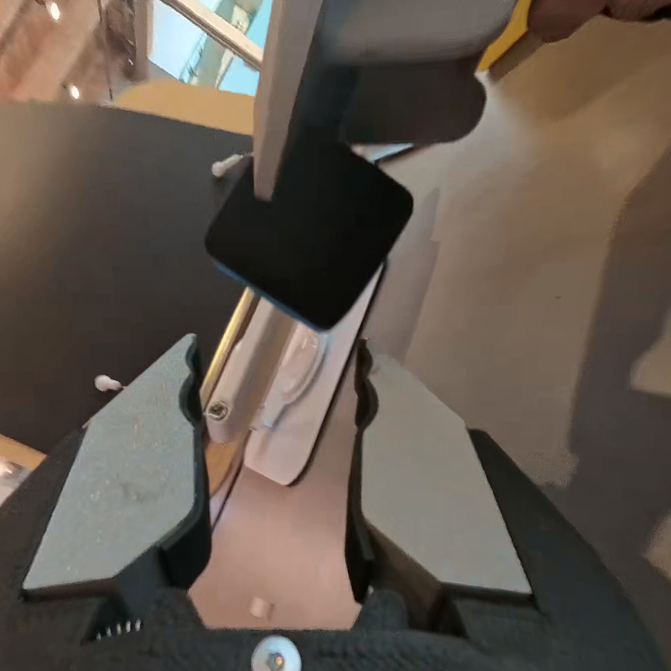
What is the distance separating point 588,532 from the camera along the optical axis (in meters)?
0.13

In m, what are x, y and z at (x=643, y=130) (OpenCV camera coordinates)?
(0.129, -0.085, 0.208)

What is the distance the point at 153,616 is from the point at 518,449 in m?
0.15

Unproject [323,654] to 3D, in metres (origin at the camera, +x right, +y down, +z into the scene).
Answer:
(-0.002, 0.039, 0.047)

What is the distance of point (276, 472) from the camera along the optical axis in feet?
1.14

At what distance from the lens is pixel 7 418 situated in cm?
24.6

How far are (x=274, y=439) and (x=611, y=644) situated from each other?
352 millimetres

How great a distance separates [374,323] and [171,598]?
0.960ft

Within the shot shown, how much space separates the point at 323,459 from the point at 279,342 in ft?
0.31

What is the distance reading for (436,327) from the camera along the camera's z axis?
262 millimetres

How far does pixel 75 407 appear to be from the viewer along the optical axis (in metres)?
0.25

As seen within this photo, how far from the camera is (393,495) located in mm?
76

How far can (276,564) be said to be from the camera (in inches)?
10.92

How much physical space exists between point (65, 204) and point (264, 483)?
11.67 inches

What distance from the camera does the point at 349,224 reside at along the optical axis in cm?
13.2

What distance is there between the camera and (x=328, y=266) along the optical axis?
0.432 ft

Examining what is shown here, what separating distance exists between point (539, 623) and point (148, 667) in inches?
2.08

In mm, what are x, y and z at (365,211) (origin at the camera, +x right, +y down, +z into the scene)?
(8, -36, 132)
